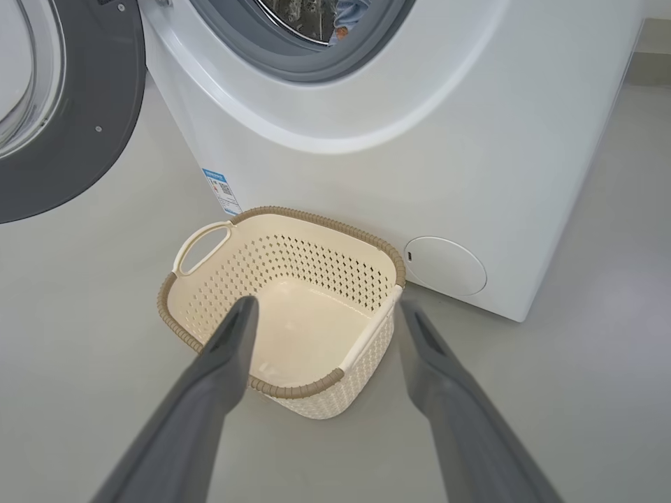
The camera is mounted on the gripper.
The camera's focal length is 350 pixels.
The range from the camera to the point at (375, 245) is 15.9 in.
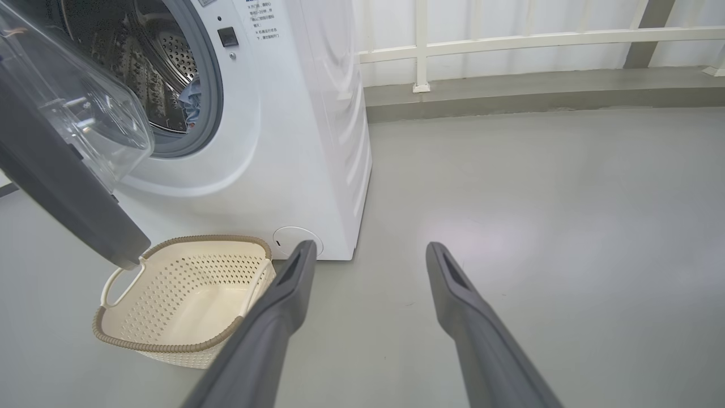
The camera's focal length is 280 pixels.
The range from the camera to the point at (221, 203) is 20.3 in.
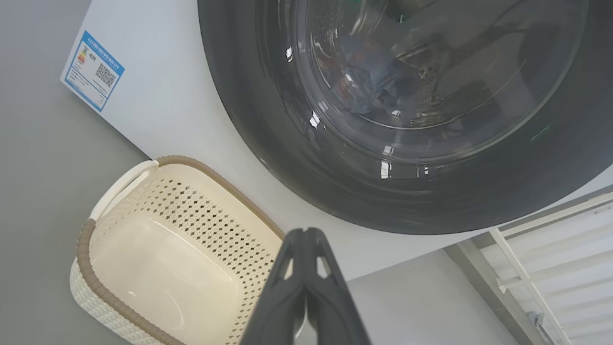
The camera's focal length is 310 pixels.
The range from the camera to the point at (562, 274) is 54.0 in.
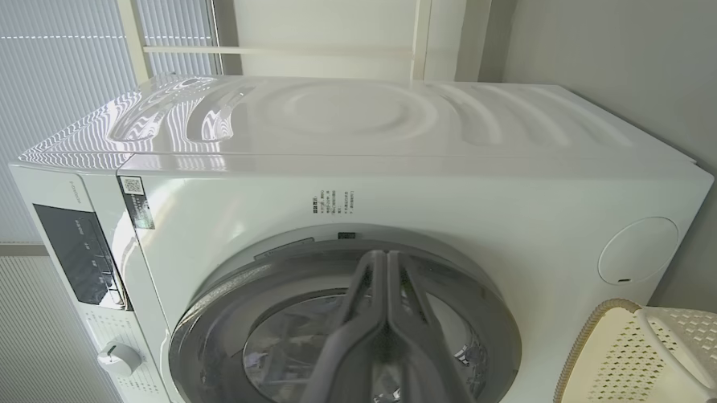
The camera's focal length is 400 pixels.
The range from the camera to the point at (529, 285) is 19.2 in.
